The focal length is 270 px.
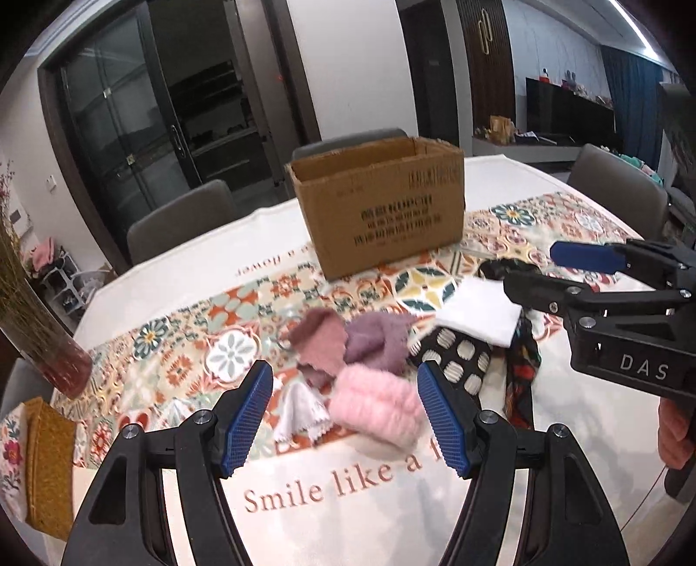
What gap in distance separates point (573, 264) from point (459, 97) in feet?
9.81

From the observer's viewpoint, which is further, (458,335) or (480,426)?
(458,335)

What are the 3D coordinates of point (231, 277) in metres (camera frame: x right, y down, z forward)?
(-0.207, -0.033, 0.456)

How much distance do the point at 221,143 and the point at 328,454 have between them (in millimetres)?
3360

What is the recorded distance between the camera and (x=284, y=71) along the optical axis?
1034mm

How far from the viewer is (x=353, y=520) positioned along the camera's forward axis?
0.17 metres

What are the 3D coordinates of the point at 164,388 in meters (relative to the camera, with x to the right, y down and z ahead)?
(-0.256, 0.131, 0.301)

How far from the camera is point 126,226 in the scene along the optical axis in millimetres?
1286

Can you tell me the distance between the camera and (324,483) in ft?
0.65

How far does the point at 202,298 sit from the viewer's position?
1.416 ft

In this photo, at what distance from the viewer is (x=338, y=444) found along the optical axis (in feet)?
0.74

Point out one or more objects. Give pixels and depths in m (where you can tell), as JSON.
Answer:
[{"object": "mustard-yellow box", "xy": [48, 470]}, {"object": "open cardboard box", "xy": [383, 213], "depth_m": 0.334}, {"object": "folded white cloth", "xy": [479, 314], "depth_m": 0.226}, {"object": "mauve cloth", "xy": [376, 342], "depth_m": 0.275}, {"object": "dusty pink cloth", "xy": [320, 342], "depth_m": 0.281}]

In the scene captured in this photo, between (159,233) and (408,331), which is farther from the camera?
(159,233)

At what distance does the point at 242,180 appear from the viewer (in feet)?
9.71

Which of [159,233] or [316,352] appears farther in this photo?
[159,233]

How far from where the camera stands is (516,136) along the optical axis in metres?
1.91

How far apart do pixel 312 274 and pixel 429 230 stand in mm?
191

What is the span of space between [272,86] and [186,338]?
4.905 ft
